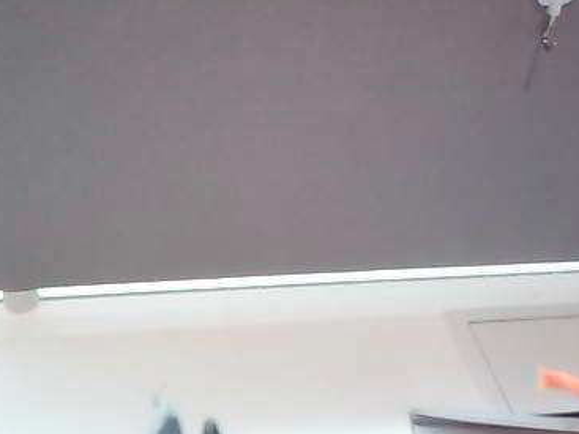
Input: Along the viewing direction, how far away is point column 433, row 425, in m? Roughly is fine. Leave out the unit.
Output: 0.46
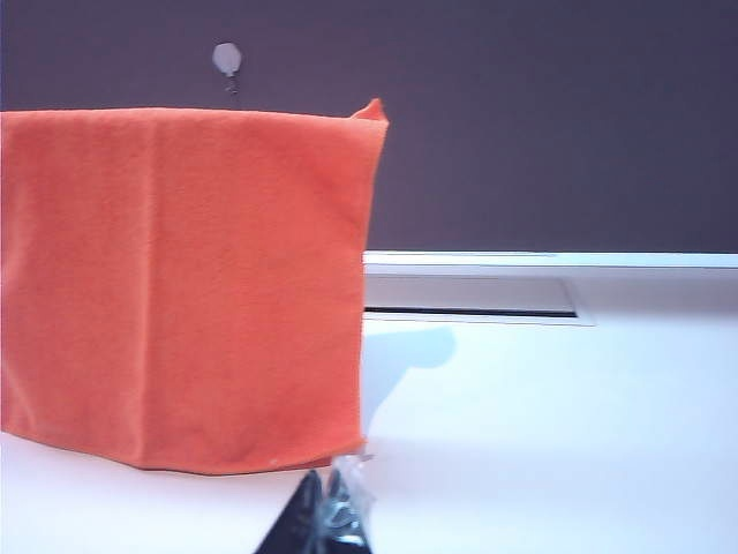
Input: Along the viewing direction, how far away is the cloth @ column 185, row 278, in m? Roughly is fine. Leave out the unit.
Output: 0.35
